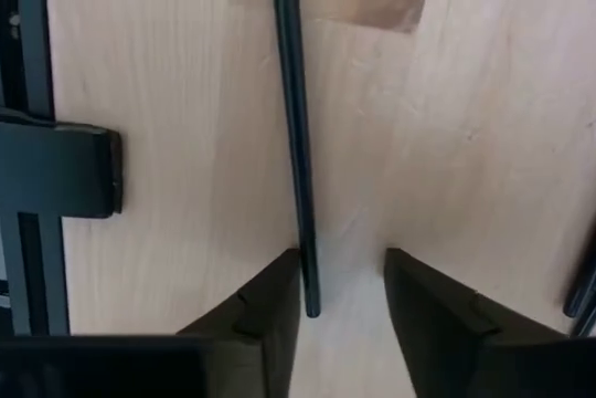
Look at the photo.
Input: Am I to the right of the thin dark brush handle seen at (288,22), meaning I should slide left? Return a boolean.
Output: True
